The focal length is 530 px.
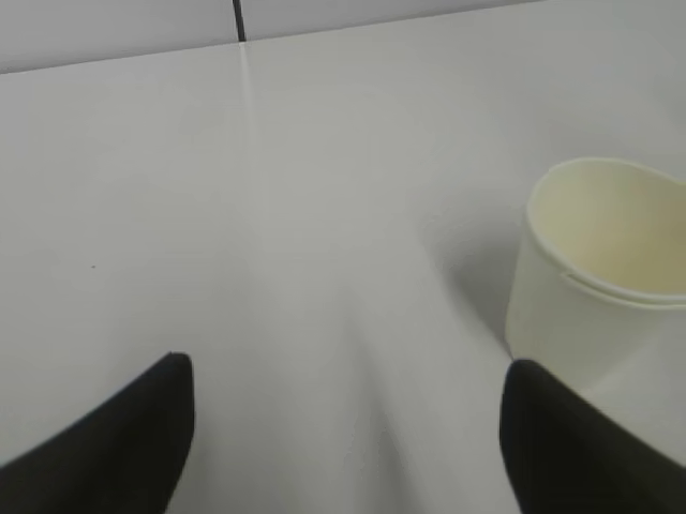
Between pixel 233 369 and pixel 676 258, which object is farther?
pixel 233 369

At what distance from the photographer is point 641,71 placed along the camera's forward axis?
16.91 inches

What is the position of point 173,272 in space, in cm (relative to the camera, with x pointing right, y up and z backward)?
(-9.3, -1.8, -28.8)

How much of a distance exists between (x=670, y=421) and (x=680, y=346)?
42 millimetres

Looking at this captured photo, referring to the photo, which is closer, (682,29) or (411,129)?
(411,129)

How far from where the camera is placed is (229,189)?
1.099 ft

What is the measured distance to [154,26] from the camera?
0.460 m

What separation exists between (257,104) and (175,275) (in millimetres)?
171

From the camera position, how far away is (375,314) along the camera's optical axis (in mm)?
268

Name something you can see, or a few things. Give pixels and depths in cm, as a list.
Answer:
- cup (606, 269): 23.9 cm

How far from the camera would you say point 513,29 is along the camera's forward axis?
1.584 ft

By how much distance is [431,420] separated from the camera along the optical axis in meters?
0.229

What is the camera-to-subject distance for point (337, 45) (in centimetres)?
46.5

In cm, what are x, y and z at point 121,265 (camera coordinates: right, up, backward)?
(-12.2, -1.4, -29.2)

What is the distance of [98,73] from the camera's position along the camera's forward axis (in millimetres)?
436

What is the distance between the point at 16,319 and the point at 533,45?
0.436 m

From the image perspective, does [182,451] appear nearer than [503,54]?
Yes

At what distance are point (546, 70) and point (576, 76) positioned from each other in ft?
0.078
